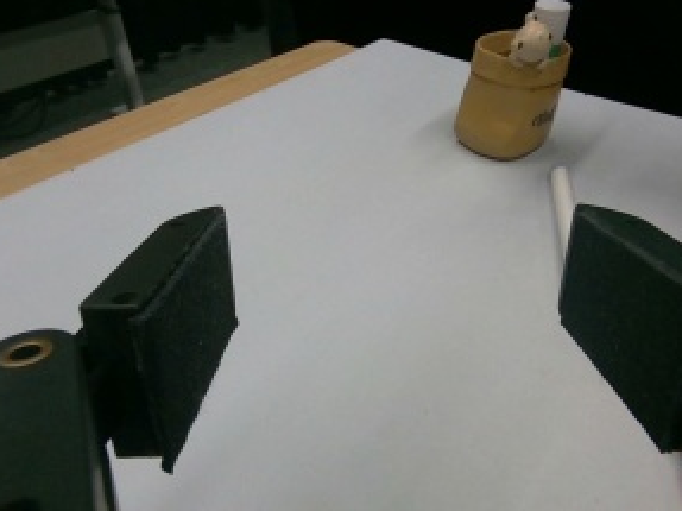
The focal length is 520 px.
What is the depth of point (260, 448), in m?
0.225
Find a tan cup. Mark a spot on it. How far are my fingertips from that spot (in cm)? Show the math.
Where the fingertips would meet: at (386, 241), depth ≈ 10.8 cm
Tan cup: at (509, 103), depth ≈ 38.1 cm
Forward = object depth − fingertip depth = 38.1 − 10.8 = 27.3 cm
Right of the fingertips ≈ 10.4 cm
Down from the fingertips ≈ -11.4 cm
Straight-line distance = √(forward² + right² + down²) = √(27.3² + 10.4² + (-11.4)²) = 31.4 cm
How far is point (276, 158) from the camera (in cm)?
41.2
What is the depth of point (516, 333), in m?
0.275
